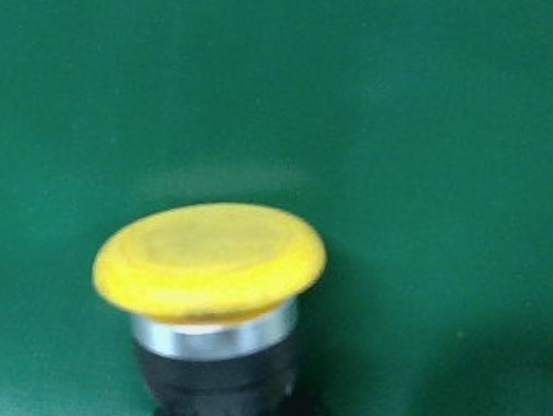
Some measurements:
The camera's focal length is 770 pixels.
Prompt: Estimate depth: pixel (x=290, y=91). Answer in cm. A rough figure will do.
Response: 13 cm

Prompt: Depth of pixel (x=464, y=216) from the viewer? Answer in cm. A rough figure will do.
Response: 14 cm

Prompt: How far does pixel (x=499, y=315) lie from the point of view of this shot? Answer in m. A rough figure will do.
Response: 0.14 m

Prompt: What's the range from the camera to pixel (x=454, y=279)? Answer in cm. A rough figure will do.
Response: 14 cm

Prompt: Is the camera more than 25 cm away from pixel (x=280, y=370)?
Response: No

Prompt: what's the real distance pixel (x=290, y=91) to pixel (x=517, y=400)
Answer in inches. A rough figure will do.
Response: 3 in

